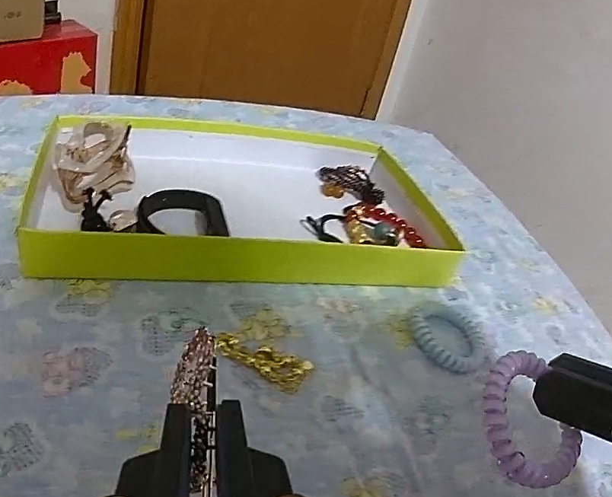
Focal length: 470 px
what is distance between the surface at (158, 345) and the lime-green tray at (237, 258)
Use centimeters. -> 6.6
Depth estimate for the beaded hair clip at (199, 371), please. Use centimeters. -> 13.9
The surface at (158, 345) — depth in centimeters? -> 21.4
Guess how far the lime-green tray at (237, 258) is from the lens. Use centimeters. -> 25.4
